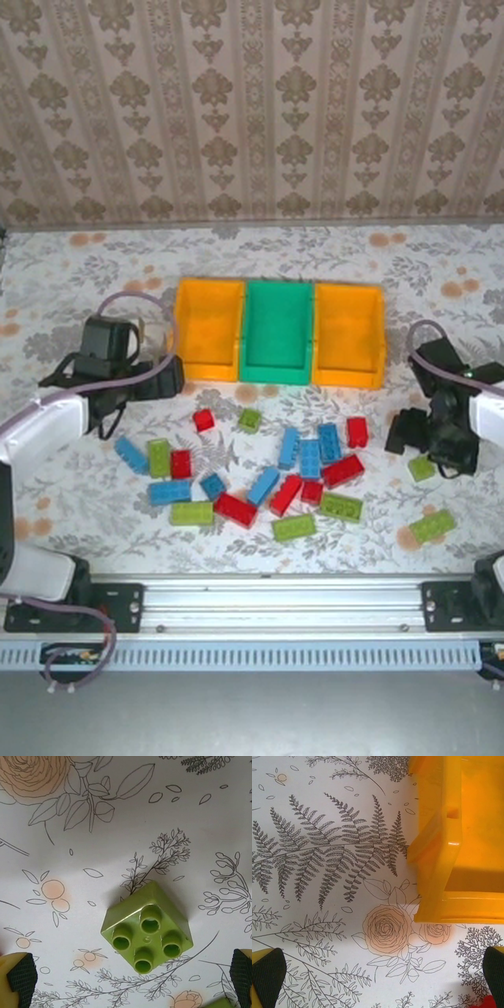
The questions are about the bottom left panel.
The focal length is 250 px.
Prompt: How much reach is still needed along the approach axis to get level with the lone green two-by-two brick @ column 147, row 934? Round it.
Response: roughly 2 cm

